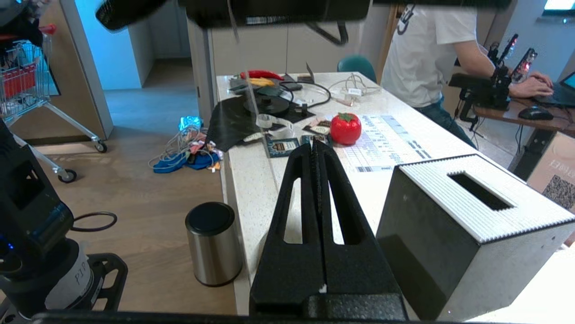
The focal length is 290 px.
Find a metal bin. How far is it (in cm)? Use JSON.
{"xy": [213, 243], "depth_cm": 118.5}
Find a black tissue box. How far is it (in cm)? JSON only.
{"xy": [471, 225], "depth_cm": 27.9}
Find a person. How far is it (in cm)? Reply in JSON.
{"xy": [431, 53], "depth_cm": 123.7}
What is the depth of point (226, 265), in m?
1.271
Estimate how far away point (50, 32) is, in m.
1.824
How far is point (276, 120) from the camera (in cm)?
81.2
